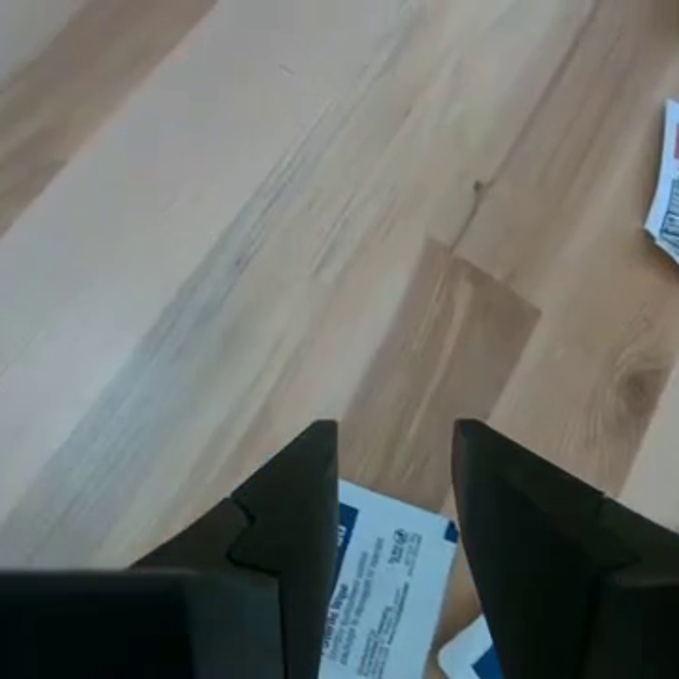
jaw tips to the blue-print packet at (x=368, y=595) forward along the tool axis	2.4 cm
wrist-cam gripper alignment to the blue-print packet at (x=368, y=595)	left: 0.4 cm, down: 5.4 cm
